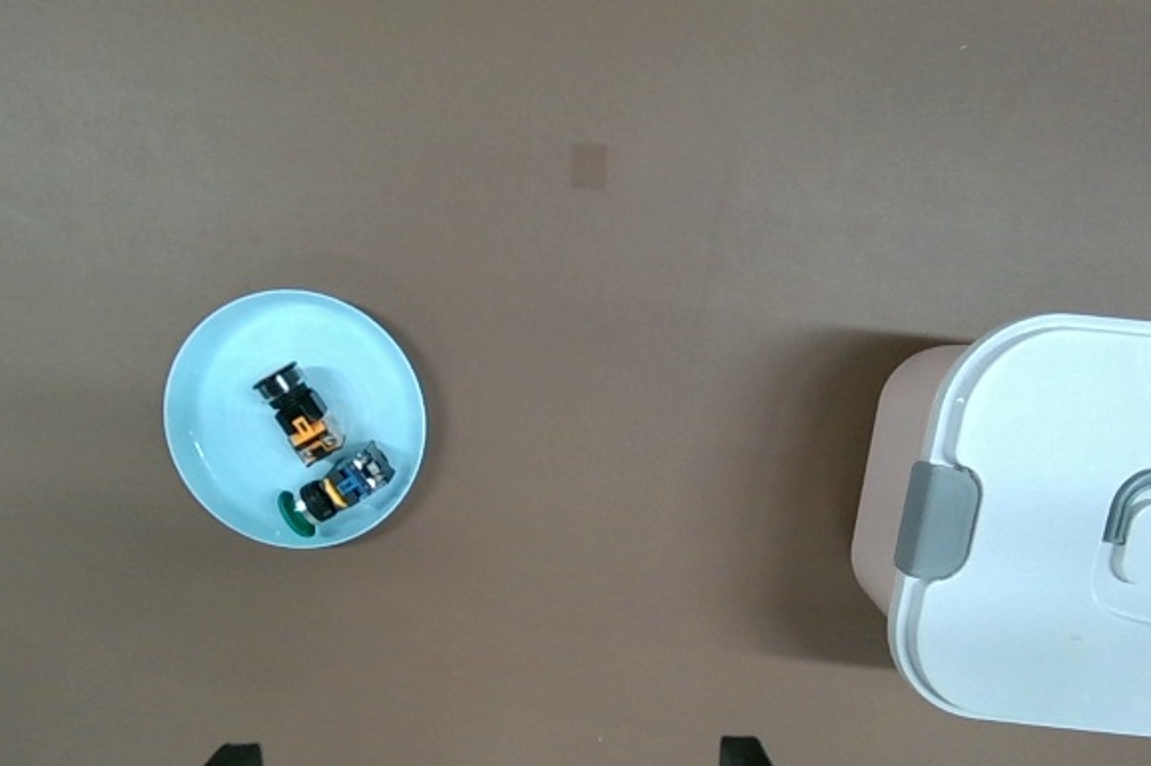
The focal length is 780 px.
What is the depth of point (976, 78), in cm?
52.3
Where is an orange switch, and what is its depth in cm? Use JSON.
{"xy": [302, 407], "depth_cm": 52.4}
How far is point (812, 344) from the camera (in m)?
0.56
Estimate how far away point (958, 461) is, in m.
0.42
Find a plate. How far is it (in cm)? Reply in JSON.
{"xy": [226, 433], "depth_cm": 56.4}
